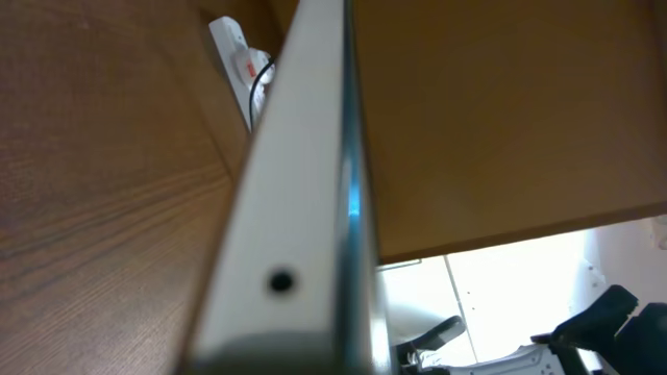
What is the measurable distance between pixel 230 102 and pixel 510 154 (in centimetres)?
63.2

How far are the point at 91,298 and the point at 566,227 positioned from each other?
912mm

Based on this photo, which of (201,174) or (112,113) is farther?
(201,174)

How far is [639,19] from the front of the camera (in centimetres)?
66.7

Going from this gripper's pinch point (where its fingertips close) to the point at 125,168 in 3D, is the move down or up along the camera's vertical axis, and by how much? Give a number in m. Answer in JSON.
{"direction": "up", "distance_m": 0.050}

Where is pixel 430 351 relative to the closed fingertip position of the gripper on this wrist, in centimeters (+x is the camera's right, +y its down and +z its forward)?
(60.4, 98.0, 199.3)

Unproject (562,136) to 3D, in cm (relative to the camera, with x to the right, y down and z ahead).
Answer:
(51.0, -11.5, 74.9)

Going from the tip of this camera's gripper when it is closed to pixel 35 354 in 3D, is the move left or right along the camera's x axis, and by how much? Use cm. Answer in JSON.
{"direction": "left", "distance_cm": 16.1}

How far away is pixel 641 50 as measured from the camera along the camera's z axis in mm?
680

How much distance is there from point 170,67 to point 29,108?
0.177 meters

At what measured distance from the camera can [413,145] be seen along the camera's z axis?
821 millimetres

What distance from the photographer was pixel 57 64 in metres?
0.247

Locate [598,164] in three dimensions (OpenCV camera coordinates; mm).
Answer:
(592, -54, 747)

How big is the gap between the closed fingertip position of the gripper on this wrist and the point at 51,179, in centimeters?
22.3

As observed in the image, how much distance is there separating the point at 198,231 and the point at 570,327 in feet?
1.146

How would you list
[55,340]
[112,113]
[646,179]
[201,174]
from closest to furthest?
1. [55,340]
2. [112,113]
3. [201,174]
4. [646,179]

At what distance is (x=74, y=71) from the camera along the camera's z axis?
0.257 metres

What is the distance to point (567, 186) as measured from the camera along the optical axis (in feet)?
2.530

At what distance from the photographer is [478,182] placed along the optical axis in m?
0.811

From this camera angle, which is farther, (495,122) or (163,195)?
(495,122)

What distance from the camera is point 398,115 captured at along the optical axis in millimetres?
810

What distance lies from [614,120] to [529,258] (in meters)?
2.461

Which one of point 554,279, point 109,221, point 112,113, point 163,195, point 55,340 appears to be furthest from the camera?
point 554,279

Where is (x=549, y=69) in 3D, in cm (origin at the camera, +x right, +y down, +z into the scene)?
(46.5, -25.6, 72.1)

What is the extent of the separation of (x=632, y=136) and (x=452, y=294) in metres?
2.106

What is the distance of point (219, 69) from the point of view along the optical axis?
48.0 centimetres

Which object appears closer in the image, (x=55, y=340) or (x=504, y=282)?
(x=55, y=340)
